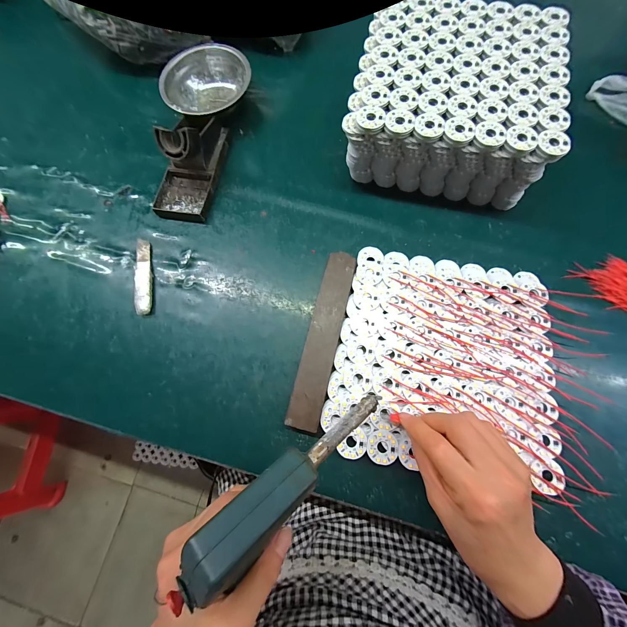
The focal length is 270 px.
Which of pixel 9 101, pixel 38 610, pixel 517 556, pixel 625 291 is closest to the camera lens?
pixel 517 556

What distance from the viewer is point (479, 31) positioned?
0.310 meters

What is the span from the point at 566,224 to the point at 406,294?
238mm

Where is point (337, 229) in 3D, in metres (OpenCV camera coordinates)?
(0.031, -0.110, 0.352)

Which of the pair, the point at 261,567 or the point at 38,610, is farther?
the point at 38,610

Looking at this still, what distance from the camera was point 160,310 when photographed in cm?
33.0

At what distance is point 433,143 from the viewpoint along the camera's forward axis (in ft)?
0.949

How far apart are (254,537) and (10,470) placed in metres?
1.325

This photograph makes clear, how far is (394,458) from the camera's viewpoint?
264 mm

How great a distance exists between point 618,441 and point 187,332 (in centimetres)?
47.4

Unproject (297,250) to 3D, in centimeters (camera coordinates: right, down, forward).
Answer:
(-2.1, -8.1, 34.4)

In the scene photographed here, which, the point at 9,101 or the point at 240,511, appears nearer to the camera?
the point at 240,511

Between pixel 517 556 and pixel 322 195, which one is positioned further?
pixel 322 195

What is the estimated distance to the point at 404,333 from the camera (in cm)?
29.8

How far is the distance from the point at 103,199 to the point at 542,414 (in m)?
0.596

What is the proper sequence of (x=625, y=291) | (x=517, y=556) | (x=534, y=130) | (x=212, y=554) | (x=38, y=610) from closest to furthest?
(x=212, y=554) < (x=517, y=556) < (x=534, y=130) < (x=625, y=291) < (x=38, y=610)

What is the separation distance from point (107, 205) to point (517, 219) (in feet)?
1.803

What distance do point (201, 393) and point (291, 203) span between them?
10.38 inches

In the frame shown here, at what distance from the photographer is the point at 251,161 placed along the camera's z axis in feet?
1.265

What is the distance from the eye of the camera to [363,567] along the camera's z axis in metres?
0.293

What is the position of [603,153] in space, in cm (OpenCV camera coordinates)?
(38.5, -21.3, 35.9)

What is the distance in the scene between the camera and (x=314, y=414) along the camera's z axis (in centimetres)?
27.7

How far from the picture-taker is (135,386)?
308 mm
